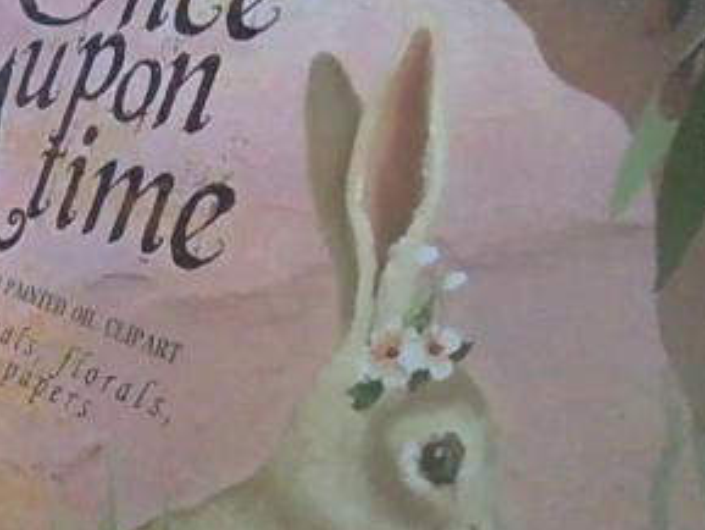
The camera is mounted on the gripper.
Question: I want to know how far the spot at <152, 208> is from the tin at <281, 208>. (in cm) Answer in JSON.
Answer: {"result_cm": 1.9}

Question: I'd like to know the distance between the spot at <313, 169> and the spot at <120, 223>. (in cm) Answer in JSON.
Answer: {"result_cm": 2.8}

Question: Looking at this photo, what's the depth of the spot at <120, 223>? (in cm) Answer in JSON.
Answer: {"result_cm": 11.3}

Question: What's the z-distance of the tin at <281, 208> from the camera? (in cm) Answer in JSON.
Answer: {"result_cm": 10.1}

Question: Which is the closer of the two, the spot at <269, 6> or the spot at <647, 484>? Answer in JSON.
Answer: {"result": "spot at <647, 484>"}

